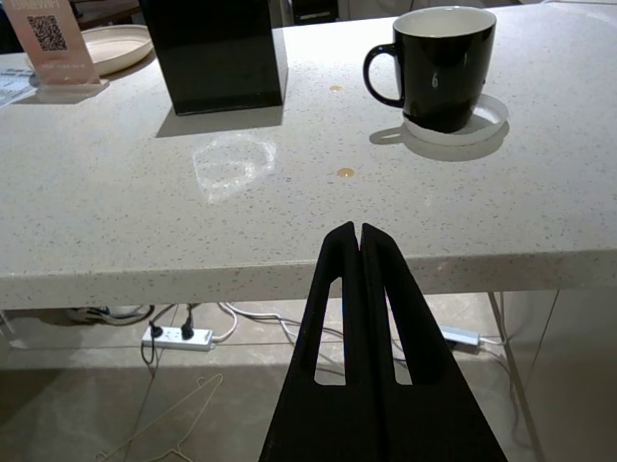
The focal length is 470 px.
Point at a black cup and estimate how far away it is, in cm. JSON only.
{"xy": [442, 65], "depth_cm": 40.8}
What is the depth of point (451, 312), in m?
1.405
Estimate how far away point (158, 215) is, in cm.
39.1
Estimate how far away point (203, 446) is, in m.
1.187
